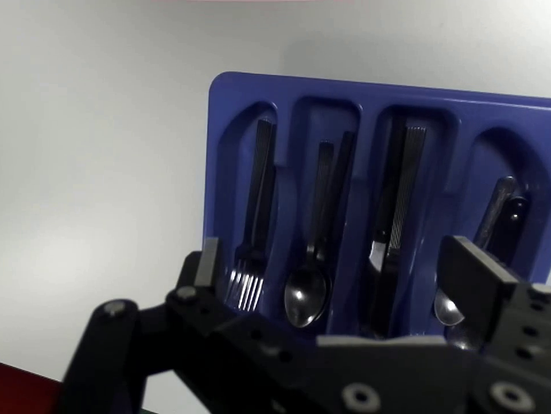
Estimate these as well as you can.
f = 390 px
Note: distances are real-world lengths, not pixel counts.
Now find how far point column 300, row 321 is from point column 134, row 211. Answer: 0.236 meters
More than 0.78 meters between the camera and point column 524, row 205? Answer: No
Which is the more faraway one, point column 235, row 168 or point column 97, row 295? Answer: Point column 97, row 295
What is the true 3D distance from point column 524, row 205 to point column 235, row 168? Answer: 0.251 meters
